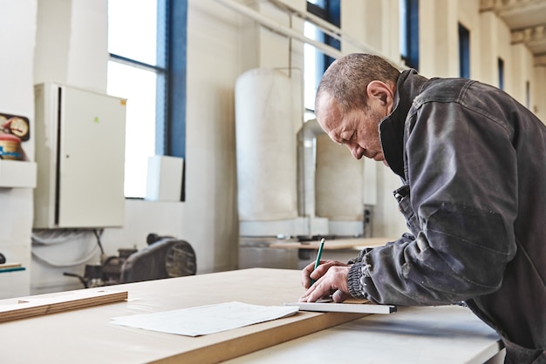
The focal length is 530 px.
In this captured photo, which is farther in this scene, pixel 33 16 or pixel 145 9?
pixel 145 9

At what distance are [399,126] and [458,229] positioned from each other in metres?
0.33

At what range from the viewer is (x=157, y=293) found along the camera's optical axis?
5.22 feet

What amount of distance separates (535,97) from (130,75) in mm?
11512

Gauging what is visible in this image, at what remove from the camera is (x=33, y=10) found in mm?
2912

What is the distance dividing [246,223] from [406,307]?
9.71 ft

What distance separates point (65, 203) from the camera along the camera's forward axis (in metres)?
3.15

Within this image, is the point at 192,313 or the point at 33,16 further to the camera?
the point at 33,16

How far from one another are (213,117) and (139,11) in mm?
1032

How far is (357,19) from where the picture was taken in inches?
252

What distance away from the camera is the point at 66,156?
3.16 meters

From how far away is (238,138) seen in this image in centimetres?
443

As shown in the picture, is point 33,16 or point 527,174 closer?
point 527,174

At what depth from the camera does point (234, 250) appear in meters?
4.73

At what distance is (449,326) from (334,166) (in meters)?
4.07

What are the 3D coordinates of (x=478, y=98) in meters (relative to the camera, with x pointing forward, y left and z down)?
(1.07, -0.41, -0.17)

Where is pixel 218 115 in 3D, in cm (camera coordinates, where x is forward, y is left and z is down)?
(462, 47, -58)

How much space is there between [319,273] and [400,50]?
6.63 metres

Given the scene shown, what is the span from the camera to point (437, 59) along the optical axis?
812 cm

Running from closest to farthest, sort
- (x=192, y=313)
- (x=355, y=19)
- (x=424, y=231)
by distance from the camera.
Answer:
(x=424, y=231) → (x=192, y=313) → (x=355, y=19)

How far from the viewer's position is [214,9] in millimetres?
4582

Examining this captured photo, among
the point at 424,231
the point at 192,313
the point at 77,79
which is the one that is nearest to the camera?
the point at 424,231

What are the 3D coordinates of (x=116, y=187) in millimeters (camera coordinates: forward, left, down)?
(3441, 1013, 37)
